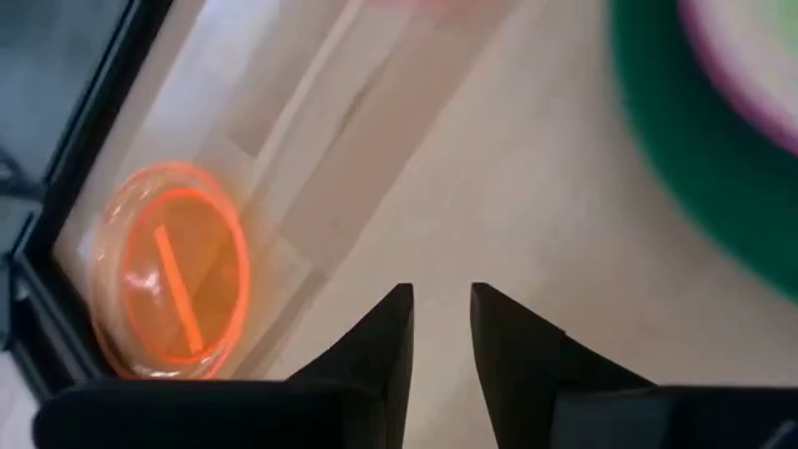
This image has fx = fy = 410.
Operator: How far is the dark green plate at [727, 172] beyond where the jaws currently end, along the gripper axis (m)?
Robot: about 0.069m
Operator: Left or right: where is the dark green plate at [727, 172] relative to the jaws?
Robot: right
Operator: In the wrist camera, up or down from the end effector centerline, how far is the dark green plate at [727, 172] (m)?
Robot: 0.020m up
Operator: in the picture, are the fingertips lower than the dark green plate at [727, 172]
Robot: yes
